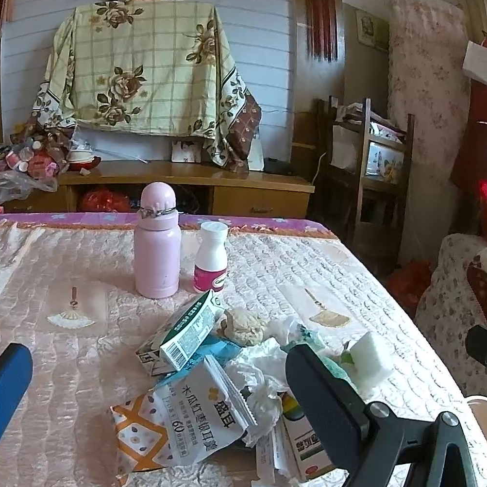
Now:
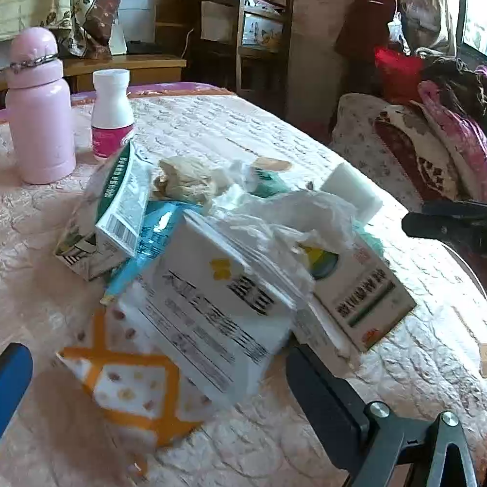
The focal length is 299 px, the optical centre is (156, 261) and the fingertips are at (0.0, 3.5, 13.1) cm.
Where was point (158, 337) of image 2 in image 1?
[166, 418]
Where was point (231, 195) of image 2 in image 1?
[264, 347]
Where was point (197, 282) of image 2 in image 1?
[199, 397]
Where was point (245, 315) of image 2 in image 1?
[216, 423]
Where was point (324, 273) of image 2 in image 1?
[297, 417]
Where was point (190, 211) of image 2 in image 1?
[210, 356]
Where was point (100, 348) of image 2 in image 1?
[134, 413]
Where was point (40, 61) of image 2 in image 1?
[160, 213]
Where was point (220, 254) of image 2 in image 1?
[215, 385]
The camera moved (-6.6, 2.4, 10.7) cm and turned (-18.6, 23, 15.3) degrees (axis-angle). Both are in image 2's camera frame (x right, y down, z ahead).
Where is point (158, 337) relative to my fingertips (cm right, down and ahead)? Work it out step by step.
Same point in image 1: (166, 418)
Lens distortion: too large to triangulate
Estimated depth ~ 14.8 cm
Right of the camera = (x - centre x) * depth / focal length = (158 - 156) * 14.8 / 299 = 0.1 cm
Down from the camera = (y - centre y) * depth / focal length = (337 - 261) * 14.8 / 299 = 3.8 cm
Offset = (right, down, depth) - fingertips = (0.1, 3.8, 14.8) - (0.0, 3.5, 13.1) = (0.1, 0.3, 1.7) cm
If I closed now, would that point be between the fingertips? no
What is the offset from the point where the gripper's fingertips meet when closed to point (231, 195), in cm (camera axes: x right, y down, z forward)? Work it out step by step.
Same point in image 1: (264, 347)
Lens distortion: too large to triangulate
Estimated depth ~ 22.9 cm
Right of the camera ~ 6.0 cm
Down from the camera ~ -5.2 cm
Offset = (right, down, depth) - fingertips = (6.0, -5.2, 22.9) - (0.0, 3.5, 13.1) = (6.0, -8.7, 9.8) cm
If I closed now, would that point be between the fingertips? no
